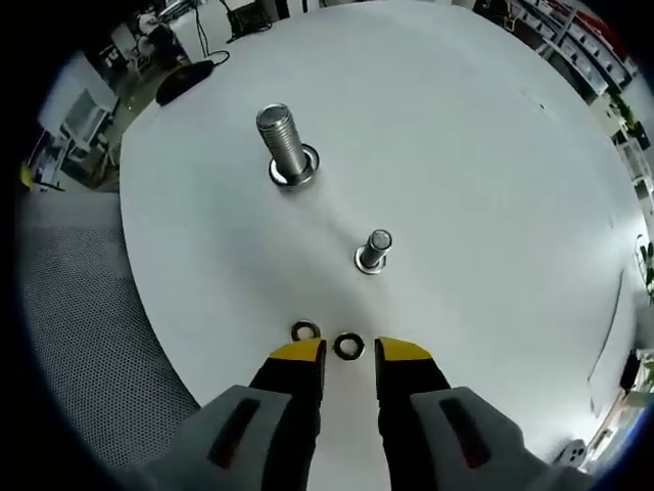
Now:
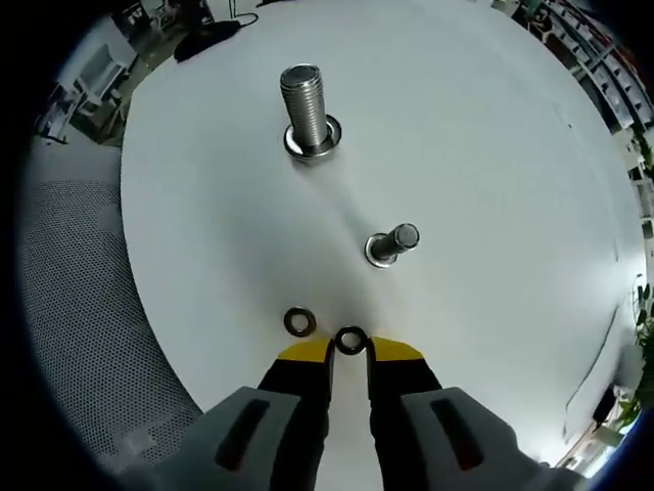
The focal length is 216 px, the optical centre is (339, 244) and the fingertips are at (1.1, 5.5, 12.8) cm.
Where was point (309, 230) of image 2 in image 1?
[303, 250]
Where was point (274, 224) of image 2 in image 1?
[271, 249]
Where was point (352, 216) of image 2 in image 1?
[340, 232]
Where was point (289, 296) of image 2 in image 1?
[290, 311]
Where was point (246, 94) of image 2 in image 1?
[227, 131]
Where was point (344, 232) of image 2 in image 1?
[335, 247]
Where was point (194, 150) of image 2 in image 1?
[187, 189]
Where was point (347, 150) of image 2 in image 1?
[328, 173]
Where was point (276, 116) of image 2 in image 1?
[259, 150]
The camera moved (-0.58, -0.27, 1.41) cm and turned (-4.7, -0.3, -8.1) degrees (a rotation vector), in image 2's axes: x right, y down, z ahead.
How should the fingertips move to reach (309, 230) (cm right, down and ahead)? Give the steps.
Match in image 1: (303, 250)
Lens distortion: small
With the camera's turn undone = (303, 250) rotated by (4.7, 0.3, 8.1) degrees = (305, 227)
Shift in x = 305 − 309 = -4 px, too small to triangulate
Depth by eye ≈ 13.7 cm
Right of the camera = (x − centre x) × depth / focal length = (309 − 339) × 13.7 / 216 = -1.9 cm
Down from the camera = (y − centre y) × depth / focal length = (230 − 244) × 13.7 / 216 = -0.9 cm
Offset = (right, down, depth) − fingertips = (-1.9, -0.9, 13.7) − (1.1, 5.5, 12.8) = (-3.0, -6.4, 0.9) cm
Between the fingers? no
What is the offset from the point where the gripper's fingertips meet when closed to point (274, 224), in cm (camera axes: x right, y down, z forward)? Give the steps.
Match in image 1: (271, 249)
Lens distortion: small
With the camera's turn undone = (271, 249) rotated by (4.7, 0.3, 8.1) degrees = (273, 222)
Shift in y = 222 − 224 = -2 px, too small to triangulate
Depth by eye ≈ 13.8 cm
Right of the camera = (x − centre x) × depth / focal length = (274 − 339) × 13.8 / 216 = -4.2 cm
Down from the camera = (y − centre y) × depth / focal length = (224 − 244) × 13.8 / 216 = -1.3 cm
Offset = (right, down, depth) − fingertips = (-4.2, -1.3, 13.8) − (1.1, 5.5, 12.8) = (-5.3, -6.8, 1.0) cm
Between the fingers? no
